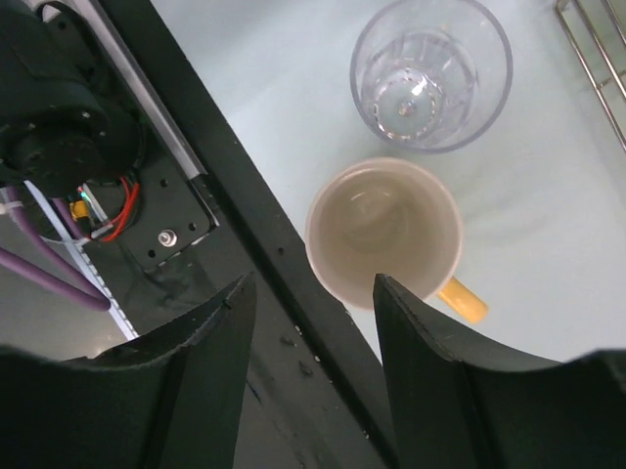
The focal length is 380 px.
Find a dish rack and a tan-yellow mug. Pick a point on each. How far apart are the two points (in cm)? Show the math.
Dish rack: at (603, 49), depth ~ 26.3 cm
Tan-yellow mug: at (385, 217), depth ~ 29.2 cm
Difference in the image plane ~ 18.6 cm
Depth difference = 29.2 - 26.3 = 2.9 cm
Straight-line distance = sqrt(difference in the image plane**2 + depth difference**2) = sqrt(18.6**2 + 2.9**2) = 18.8 cm
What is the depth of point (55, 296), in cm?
32.1
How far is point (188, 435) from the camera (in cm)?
7.2
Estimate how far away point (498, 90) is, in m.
0.200
